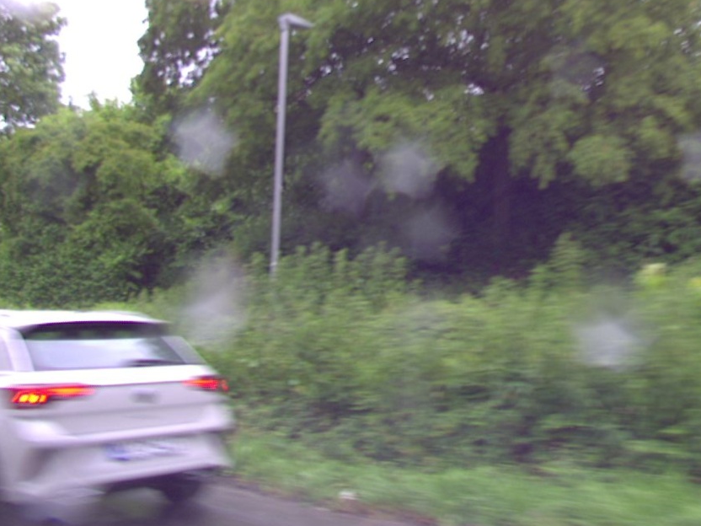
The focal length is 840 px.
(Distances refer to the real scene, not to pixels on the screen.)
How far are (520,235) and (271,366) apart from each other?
14.0m

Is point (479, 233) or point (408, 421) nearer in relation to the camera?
point (408, 421)

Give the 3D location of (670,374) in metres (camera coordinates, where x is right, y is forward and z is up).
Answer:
(2.34, 5.95, -0.79)

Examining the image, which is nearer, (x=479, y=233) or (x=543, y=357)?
(x=543, y=357)

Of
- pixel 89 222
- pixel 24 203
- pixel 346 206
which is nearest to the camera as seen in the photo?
pixel 346 206

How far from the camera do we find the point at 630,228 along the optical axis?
14.6m

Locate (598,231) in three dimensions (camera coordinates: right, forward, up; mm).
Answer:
(4446, 14734, 550)

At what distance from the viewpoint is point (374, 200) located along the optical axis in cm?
2492

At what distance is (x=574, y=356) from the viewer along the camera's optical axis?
6365mm

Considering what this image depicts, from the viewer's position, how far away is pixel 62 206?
26.7m

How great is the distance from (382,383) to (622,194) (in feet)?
27.8

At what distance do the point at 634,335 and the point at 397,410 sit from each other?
2180 millimetres

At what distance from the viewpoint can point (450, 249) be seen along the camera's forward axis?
17634 mm

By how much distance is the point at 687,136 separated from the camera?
45.5 feet

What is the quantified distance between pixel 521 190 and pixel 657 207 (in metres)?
6.87

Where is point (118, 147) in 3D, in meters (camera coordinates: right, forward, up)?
(-6.38, 24.16, 3.08)

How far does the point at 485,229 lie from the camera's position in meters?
19.9

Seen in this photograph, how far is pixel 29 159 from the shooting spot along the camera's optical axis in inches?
1064

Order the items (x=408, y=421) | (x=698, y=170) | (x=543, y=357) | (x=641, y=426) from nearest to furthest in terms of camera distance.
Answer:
(x=641, y=426) → (x=543, y=357) → (x=408, y=421) → (x=698, y=170)

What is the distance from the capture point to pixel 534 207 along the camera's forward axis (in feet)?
63.5

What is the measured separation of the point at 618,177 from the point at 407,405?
22.3 feet

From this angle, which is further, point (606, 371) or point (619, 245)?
point (619, 245)

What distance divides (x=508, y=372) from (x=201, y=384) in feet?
9.51
